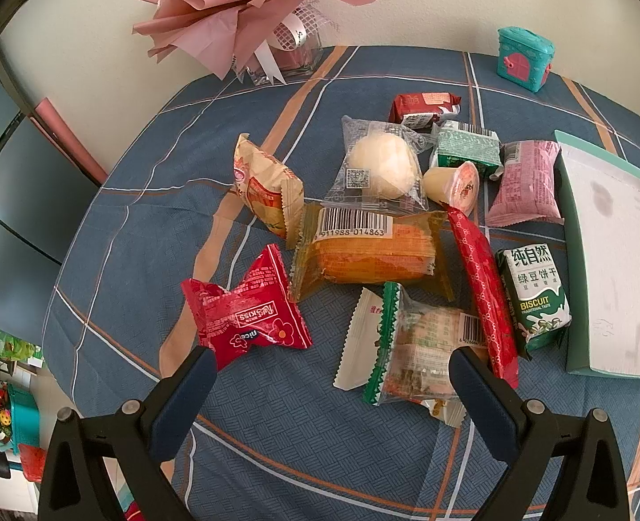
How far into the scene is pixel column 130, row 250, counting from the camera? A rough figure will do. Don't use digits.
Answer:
Twenty-seven centimetres.
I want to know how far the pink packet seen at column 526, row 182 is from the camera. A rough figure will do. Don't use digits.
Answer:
Fifteen centimetres.
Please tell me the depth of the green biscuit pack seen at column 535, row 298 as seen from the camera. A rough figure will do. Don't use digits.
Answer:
Thirteen centimetres.
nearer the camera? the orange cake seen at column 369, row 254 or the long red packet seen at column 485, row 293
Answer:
The long red packet.
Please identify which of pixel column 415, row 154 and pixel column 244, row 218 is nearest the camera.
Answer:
Pixel column 415, row 154.
